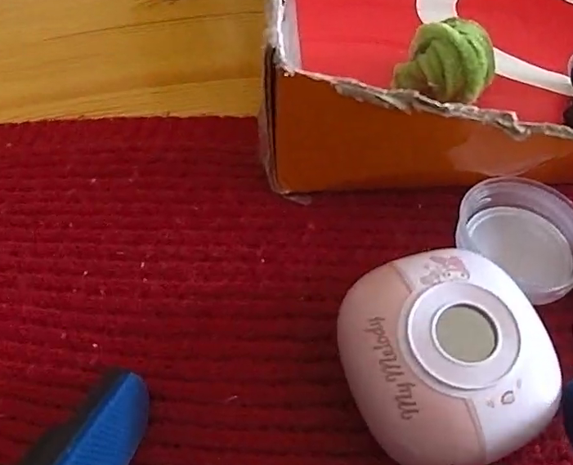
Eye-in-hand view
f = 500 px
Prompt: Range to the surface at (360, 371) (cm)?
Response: 10 cm

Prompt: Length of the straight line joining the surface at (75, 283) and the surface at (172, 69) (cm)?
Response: 11 cm

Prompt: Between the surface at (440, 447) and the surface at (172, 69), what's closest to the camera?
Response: the surface at (440, 447)

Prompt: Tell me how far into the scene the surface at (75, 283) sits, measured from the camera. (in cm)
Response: 13 cm

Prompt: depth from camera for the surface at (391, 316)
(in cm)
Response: 10 cm

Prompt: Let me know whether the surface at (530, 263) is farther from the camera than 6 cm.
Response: yep

